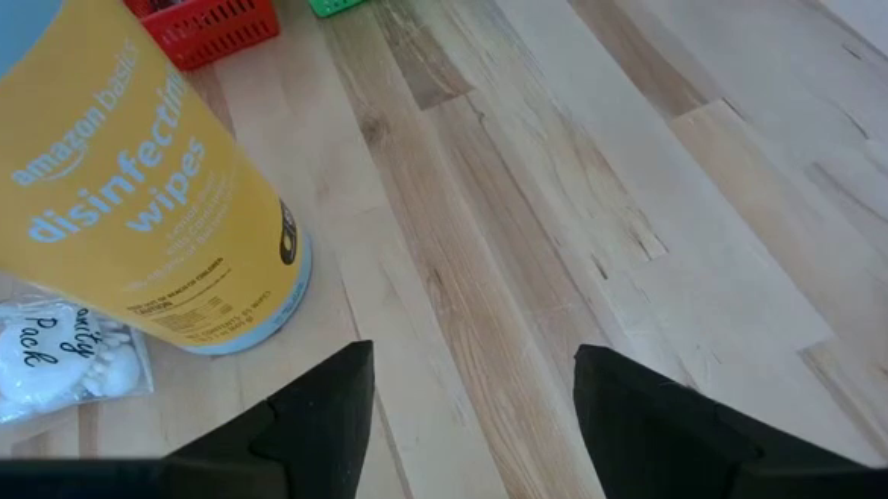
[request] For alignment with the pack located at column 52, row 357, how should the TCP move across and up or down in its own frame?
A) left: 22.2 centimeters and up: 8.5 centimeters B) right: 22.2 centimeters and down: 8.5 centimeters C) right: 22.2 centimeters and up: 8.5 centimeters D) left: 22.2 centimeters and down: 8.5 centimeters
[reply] D)
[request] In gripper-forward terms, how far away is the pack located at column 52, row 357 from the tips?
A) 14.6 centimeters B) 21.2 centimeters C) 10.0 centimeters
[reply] A)
